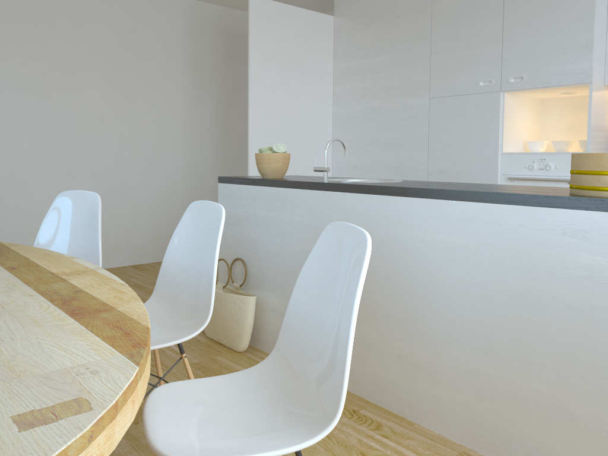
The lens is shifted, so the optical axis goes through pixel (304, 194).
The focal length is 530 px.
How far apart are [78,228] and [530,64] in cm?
298

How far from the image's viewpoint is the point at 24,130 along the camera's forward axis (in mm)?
4499

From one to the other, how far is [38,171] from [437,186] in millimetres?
3751

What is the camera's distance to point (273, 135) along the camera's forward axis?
454 cm

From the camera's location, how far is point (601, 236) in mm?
1570

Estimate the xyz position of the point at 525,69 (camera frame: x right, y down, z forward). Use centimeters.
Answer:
(150, -85, 356)

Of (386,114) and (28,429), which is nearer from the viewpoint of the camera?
(28,429)

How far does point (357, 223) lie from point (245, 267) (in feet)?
3.00

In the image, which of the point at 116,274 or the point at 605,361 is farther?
the point at 116,274

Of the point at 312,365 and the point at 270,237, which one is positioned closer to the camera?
the point at 312,365

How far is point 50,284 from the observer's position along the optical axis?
1.37 meters

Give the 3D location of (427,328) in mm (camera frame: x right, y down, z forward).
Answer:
(485, 524, 2060)

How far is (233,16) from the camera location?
5.79m

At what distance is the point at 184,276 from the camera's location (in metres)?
1.98

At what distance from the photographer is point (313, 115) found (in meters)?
4.84

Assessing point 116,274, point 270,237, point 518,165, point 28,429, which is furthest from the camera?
point 116,274

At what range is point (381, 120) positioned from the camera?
454cm

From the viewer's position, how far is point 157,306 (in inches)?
79.2

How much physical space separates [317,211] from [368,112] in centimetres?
233

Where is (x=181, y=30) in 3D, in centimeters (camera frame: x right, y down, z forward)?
(-126, -169, 539)

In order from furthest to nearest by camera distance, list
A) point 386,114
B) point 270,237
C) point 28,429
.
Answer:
point 386,114
point 270,237
point 28,429

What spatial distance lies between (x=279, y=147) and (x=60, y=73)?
275 cm

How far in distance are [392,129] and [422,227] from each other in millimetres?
2501
